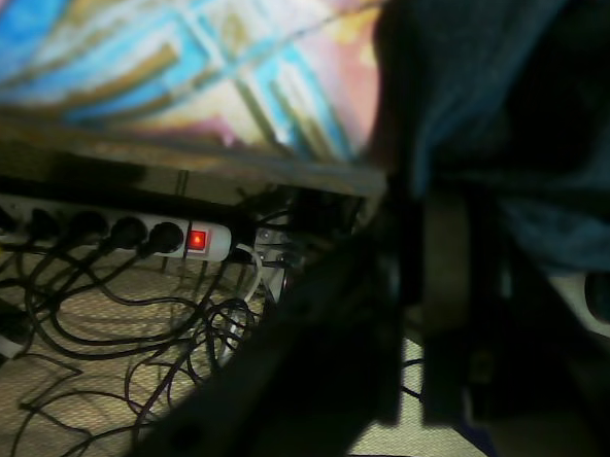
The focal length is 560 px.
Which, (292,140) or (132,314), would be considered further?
(132,314)

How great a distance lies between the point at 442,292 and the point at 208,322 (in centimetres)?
80.4

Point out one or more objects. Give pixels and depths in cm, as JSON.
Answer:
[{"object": "strip", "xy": [217, 243], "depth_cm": 78.9}]

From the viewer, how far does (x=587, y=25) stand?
0.324 feet

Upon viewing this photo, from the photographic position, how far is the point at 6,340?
29.80 inches

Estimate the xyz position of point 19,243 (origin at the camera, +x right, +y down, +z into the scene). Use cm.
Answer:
(-32.1, 2.0, 74.3)

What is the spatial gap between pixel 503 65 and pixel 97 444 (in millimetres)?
871

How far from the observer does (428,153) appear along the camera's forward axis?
0.316 feet

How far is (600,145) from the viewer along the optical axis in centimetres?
9.8

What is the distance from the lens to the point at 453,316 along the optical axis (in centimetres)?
8.8

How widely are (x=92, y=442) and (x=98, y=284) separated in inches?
8.67

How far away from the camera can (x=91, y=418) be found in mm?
834

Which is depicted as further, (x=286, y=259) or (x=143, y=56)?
(x=286, y=259)

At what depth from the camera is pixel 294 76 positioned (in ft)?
0.299

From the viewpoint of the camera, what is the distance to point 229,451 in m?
0.063

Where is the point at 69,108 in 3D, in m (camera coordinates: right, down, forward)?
(-0.031, -0.016, 0.086)

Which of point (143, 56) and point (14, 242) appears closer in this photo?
point (143, 56)

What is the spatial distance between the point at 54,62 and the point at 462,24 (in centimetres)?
5.9
